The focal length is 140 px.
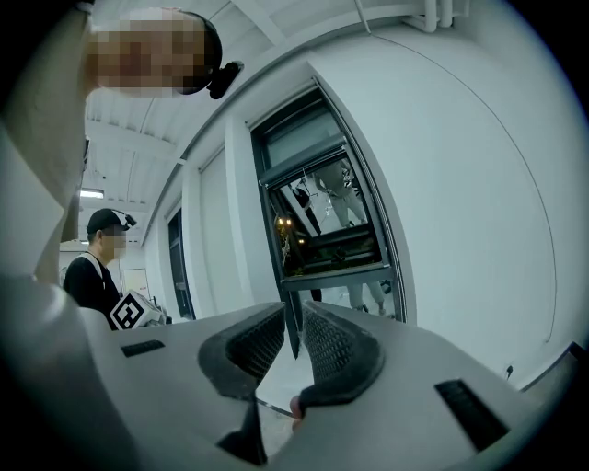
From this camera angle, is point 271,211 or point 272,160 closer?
point 271,211

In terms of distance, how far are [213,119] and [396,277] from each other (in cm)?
206.7

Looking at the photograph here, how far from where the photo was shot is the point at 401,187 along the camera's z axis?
0.41m

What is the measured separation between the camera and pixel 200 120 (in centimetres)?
102.7

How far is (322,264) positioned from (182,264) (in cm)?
217.6

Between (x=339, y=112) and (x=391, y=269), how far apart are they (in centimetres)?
104.5

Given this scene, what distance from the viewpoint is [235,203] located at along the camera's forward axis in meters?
0.84

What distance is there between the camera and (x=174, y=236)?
2197 millimetres

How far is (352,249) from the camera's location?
45.06 inches

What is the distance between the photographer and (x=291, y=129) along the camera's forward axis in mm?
1251

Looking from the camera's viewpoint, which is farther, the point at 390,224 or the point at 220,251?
the point at 220,251

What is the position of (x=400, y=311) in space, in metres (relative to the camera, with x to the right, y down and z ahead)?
(0.580, 0.409, 0.566)

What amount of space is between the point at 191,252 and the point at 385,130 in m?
1.77

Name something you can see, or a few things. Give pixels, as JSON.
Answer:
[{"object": "window", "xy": [322, 222]}]

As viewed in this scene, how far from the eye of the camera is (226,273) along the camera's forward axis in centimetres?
118.1

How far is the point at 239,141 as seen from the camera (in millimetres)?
994

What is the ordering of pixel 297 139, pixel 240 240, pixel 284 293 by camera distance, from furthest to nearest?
pixel 297 139, pixel 284 293, pixel 240 240

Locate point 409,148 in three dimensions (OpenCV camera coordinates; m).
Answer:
(0.454, -0.327, 0.384)
